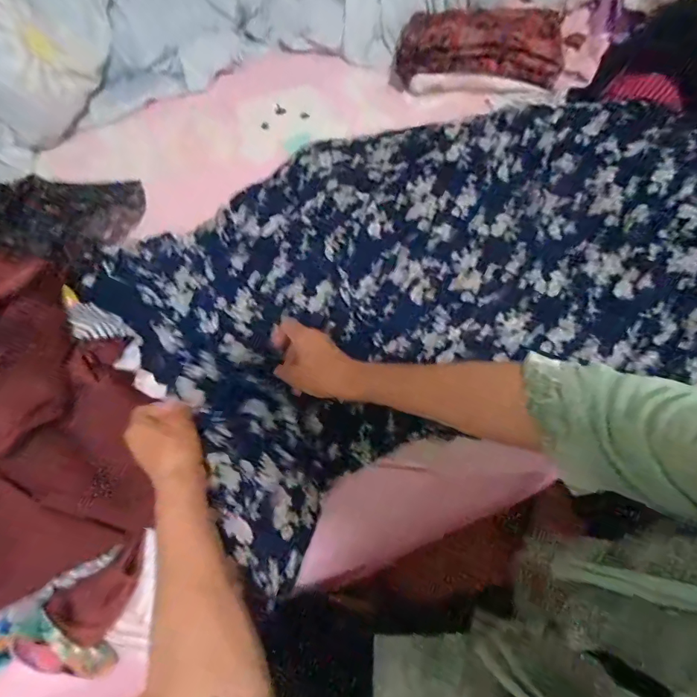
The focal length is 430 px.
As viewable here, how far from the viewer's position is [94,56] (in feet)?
2.631

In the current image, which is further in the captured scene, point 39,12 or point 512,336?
point 39,12

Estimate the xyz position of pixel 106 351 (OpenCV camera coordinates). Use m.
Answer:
(-0.310, 0.007, 0.547)

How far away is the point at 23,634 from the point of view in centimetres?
42.2

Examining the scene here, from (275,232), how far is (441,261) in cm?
25.7

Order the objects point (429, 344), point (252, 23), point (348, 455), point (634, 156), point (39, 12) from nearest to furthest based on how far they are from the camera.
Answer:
point (348, 455)
point (429, 344)
point (634, 156)
point (39, 12)
point (252, 23)

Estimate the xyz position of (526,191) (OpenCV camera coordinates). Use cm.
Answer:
(27.7, -24.1, 68.2)

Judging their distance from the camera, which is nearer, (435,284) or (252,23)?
(435,284)

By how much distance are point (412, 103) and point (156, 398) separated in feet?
2.260

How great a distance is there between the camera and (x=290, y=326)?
20.05 inches

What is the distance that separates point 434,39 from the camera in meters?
0.751

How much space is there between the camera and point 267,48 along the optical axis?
2.966 feet

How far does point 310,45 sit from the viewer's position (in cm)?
90.3

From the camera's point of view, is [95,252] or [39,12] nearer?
[95,252]

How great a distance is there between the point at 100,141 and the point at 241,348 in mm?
549

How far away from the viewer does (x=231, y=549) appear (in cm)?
47.3

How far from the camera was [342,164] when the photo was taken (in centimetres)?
74.2

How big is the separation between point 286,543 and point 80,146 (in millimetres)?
801

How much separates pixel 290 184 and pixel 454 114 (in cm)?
34.6

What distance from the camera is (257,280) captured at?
0.644 metres

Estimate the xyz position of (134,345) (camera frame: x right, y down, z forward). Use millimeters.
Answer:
(-289, -2, 577)

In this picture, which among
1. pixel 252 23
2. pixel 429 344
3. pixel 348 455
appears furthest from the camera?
pixel 252 23

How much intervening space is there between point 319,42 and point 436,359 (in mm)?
731
